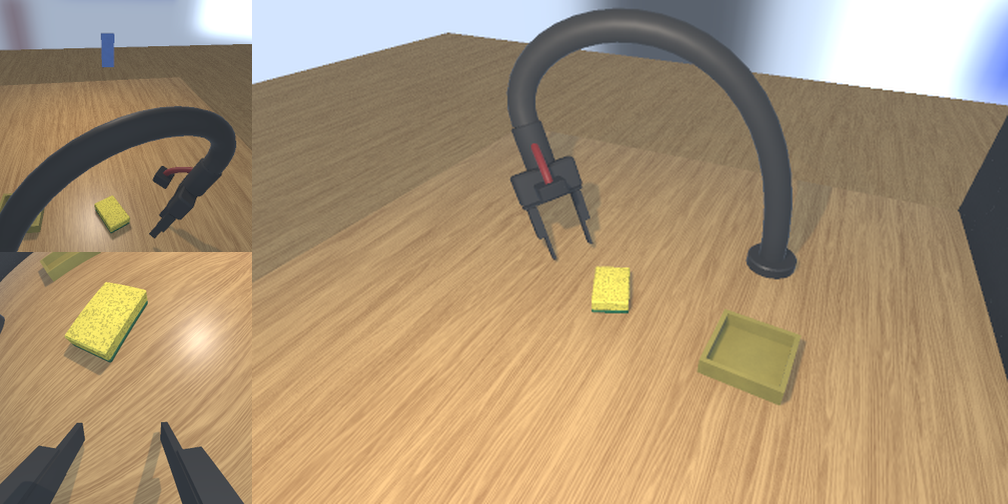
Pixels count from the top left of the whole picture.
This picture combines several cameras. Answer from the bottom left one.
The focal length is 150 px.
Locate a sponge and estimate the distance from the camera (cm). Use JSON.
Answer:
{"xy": [107, 320], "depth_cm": 15.0}

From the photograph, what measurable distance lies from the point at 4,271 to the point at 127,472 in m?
0.744

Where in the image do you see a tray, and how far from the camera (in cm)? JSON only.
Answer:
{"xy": [65, 264], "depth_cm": 22.1}

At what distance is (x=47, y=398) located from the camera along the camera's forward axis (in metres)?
0.170

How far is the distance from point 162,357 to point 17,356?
227 millimetres

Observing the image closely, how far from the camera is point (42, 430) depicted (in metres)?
0.160

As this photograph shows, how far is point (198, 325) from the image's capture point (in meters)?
0.155

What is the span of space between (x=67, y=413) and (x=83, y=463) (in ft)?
0.193

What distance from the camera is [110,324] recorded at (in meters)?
0.148

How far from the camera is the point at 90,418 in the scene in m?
0.152

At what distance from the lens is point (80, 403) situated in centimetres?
15.9

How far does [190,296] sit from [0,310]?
446 mm

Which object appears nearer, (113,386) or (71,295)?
(113,386)

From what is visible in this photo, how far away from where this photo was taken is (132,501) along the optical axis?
0.394 feet

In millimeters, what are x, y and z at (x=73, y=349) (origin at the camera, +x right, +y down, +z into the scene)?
(-66, -37, 179)

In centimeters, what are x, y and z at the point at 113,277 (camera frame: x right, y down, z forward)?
(-2.1, -16.3, 20.4)

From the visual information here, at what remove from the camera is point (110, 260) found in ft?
0.725
